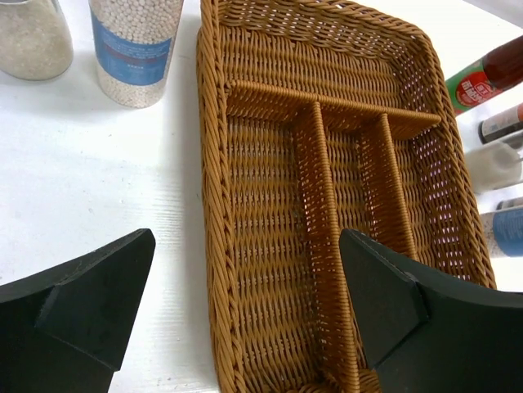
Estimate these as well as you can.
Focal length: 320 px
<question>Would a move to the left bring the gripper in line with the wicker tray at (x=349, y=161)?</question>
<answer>no</answer>
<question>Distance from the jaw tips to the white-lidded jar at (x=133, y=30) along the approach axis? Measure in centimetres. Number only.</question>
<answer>13.4</answer>
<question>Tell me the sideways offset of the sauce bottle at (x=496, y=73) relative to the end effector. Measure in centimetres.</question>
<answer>right: 29.3</answer>
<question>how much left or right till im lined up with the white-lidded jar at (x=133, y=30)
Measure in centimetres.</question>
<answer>left: 7.5</answer>
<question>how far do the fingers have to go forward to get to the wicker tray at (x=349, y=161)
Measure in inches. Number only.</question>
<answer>7.2</answer>
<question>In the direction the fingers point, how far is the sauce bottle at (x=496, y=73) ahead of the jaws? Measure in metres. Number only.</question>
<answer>0.276</answer>
